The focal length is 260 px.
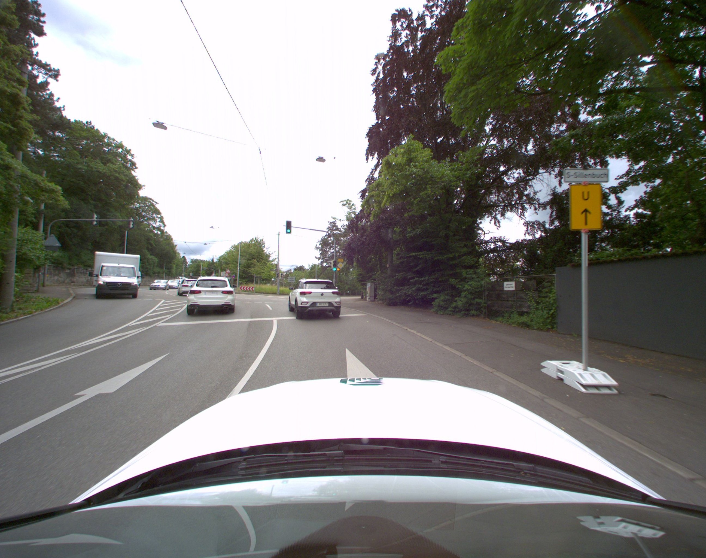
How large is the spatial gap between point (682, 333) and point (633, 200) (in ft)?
28.1

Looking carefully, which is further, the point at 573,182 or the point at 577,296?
the point at 577,296

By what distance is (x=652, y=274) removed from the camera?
5430mm

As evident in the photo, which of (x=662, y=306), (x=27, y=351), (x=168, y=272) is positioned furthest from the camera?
(x=168, y=272)

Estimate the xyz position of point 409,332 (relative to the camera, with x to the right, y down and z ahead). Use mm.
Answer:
(1483, 1549, 7555)

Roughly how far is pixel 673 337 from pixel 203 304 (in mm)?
13222

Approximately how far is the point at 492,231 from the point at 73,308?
26.6 metres

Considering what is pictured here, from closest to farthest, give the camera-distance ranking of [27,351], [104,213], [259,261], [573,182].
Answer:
1. [573,182]
2. [27,351]
3. [104,213]
4. [259,261]

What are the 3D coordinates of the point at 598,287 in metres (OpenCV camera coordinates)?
(5.89, 0.24, 6.47)

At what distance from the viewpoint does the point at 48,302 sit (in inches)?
504

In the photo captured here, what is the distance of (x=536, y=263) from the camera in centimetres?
1130

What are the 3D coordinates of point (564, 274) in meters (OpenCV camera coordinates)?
(5.73, -0.09, 7.34)

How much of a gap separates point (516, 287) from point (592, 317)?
7.99 feet

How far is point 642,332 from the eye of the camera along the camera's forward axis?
557cm

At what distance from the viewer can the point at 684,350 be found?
4921 mm

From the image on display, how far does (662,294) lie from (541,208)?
1514cm

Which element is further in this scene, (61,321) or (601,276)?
(61,321)

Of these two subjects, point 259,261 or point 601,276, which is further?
point 259,261

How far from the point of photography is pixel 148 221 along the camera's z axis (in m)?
76.1

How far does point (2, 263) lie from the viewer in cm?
951

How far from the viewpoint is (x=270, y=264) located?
169 ft

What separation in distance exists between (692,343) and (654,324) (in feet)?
1.96

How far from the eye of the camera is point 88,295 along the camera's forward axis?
61.8 feet
